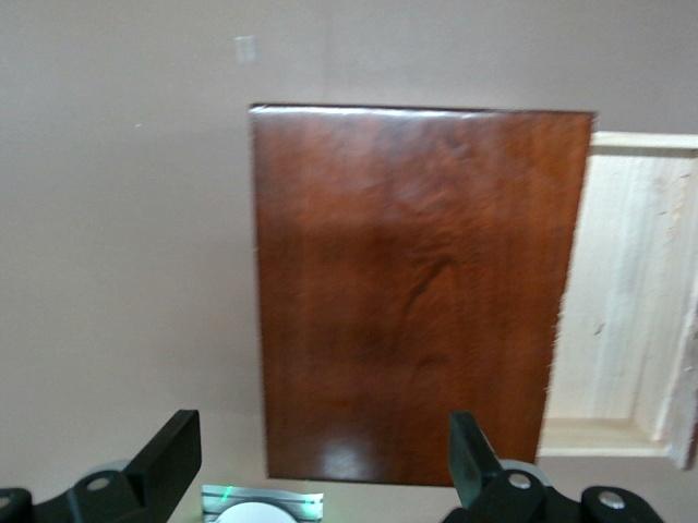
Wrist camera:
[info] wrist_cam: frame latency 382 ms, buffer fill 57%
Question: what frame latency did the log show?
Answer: it was 382 ms

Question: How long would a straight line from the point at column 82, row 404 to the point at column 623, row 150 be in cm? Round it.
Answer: 78

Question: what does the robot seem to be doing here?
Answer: it looks like it's opening or closing a drawer in a small wooden cabinet.

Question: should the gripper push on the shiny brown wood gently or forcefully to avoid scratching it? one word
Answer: gently

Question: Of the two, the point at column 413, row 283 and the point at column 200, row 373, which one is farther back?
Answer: point at column 200, row 373

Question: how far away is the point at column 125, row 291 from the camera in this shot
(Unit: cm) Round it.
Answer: 59

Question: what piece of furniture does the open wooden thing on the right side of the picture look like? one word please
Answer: drawer

